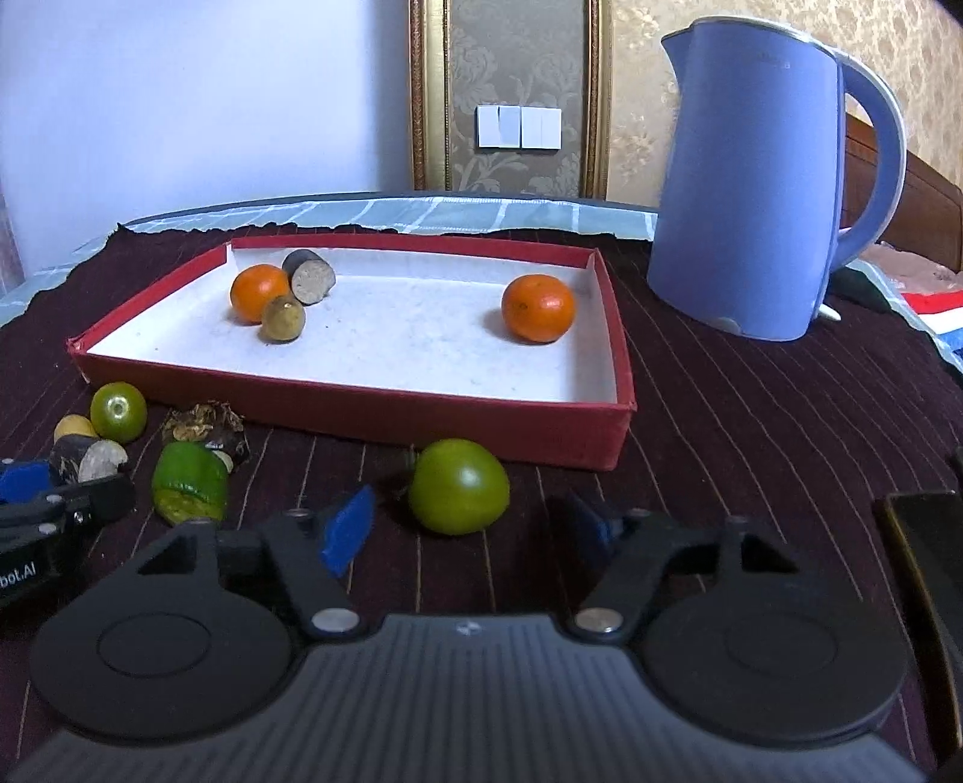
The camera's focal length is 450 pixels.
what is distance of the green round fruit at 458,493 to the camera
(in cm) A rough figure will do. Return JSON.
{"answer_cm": 13}
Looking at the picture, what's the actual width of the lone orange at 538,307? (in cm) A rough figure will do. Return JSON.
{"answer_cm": 4}
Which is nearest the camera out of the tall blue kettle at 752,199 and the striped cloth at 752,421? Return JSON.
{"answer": "striped cloth"}
